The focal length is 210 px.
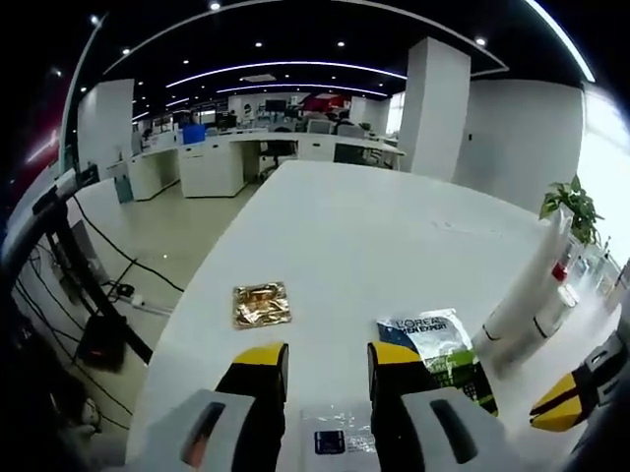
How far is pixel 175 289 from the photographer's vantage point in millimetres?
1079

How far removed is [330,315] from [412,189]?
0.613 metres

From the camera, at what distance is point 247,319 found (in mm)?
205

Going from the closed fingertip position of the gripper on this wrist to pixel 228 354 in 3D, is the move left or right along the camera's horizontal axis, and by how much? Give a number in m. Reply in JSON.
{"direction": "left", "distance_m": 0.090}

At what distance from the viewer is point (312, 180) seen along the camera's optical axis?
631mm

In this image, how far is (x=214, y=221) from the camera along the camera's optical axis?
181.3 cm

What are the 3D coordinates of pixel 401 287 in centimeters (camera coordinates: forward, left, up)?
(26.4, -10.4, -5.4)

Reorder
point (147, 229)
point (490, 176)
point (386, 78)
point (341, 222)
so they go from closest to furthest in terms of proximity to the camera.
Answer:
point (341, 222), point (147, 229), point (490, 176), point (386, 78)

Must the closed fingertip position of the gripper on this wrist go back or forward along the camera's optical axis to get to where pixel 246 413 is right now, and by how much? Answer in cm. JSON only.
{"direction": "back", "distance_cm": 7.8}

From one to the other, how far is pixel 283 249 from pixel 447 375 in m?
0.280

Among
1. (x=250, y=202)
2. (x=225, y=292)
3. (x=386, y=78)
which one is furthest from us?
(x=386, y=78)

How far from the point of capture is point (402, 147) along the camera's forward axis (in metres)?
2.492

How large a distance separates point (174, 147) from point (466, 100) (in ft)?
12.288

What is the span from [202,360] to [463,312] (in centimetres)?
31.7

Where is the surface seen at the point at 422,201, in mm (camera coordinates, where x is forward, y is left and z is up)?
(577, -304, 144)

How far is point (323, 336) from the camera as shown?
7.77 inches

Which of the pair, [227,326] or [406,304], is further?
[406,304]

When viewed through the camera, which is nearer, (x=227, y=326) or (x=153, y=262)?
(x=227, y=326)

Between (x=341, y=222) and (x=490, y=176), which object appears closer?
(x=341, y=222)

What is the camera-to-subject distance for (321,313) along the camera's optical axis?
0.731 ft

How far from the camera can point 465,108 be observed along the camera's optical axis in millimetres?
1729

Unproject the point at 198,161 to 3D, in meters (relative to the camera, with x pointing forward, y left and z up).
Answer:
(2.008, 1.518, 1.037)

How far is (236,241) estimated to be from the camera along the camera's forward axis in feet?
1.063

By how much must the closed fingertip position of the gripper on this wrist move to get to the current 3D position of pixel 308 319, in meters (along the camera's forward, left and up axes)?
(0.090, 0.014, -0.027)

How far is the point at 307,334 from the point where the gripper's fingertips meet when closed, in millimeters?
84

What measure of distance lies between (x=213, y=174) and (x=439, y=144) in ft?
9.229

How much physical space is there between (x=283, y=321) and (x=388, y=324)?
11.4 centimetres
